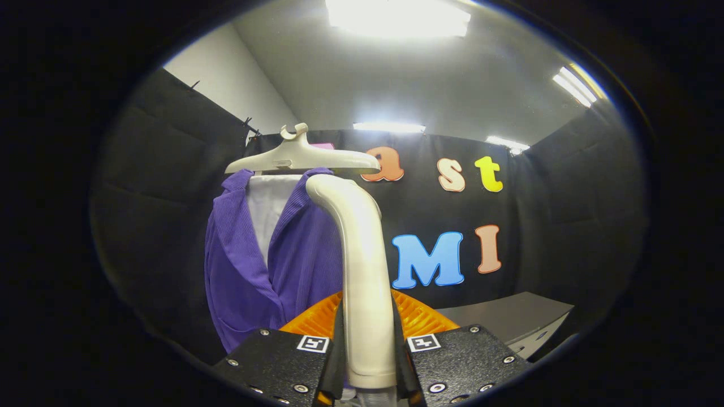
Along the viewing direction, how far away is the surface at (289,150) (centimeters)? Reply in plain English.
I'd say 38.2 cm.
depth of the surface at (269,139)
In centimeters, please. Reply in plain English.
About 100.6 cm from the camera.
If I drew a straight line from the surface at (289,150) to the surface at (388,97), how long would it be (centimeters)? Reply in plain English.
Roughly 245.6 cm.
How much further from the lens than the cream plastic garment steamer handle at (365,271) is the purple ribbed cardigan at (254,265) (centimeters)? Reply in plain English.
Something like 15.4 cm.
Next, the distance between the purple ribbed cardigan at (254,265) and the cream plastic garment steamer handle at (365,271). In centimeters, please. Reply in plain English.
Straight line: 25.7 cm.
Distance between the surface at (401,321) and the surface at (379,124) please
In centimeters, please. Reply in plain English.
approx 321.8 cm
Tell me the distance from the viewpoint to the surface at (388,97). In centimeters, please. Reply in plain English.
The depth is 213.0 cm.
